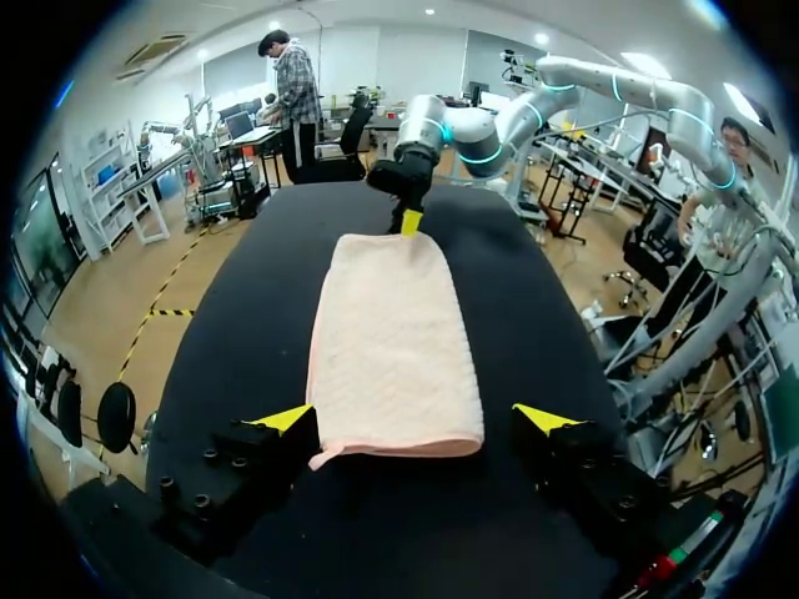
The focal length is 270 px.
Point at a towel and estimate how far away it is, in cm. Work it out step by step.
Location: (392, 343)
Edges: (310, 353), (467, 339)
Size in pixels = √((467 - 310)² + (353 - 339)²) = 158 px
Real size ≈ 18.6 cm
Distance from the camera = focal length · real size / size in pixels = 270 · 18.6 / 158 = 31.8 cm
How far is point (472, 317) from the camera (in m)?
0.38
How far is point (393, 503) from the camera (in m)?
0.21
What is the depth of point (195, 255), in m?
1.49
